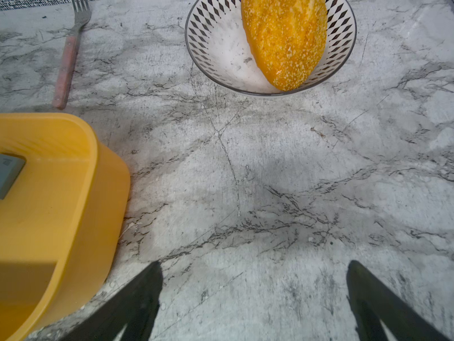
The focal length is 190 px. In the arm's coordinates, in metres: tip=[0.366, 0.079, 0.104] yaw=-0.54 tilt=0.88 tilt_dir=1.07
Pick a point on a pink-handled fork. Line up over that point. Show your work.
Pink-handled fork: pixel (64, 68)
Going straight down, the gripper lands at: (260, 266)
Gap right in the image ≈ -0.280 m
Gap up in the image ≈ 0.234 m
Image right, in the arm's axes = (cos(yaw), sin(yaw)) = (cos(-0.54), sin(-0.54)) = (0.858, -0.514)
Image up, in the arm's axes = (-sin(yaw), cos(yaw)) = (0.514, 0.858)
Move = gap right × image right + gap up × image up = -0.280 × (0.858, -0.514) + 0.234 × (0.514, 0.858) = (-0.120, 0.345) m
Goal = tip + move = (0.366, 0.079) + (-0.120, 0.345) = (0.246, 0.424) m
Length of the move = √((-0.120)² + 0.345²) = 0.365 m
Lined up before moving (within 0.02 m)? 0.365 ≥ 0.02, so no
